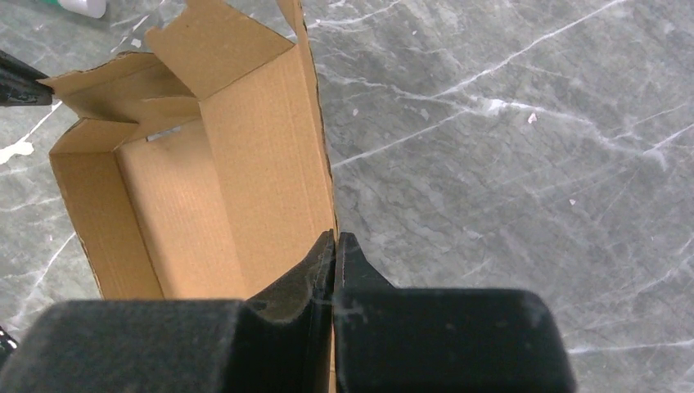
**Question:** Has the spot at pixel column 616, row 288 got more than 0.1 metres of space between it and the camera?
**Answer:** Yes

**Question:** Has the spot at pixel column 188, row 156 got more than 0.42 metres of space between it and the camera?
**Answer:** No

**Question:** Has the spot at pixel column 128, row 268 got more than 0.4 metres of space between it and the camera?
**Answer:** No

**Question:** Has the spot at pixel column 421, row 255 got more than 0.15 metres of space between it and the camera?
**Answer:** Yes

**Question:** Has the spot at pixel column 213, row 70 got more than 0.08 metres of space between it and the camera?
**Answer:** Yes

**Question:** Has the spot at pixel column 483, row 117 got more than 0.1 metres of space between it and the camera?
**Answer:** Yes

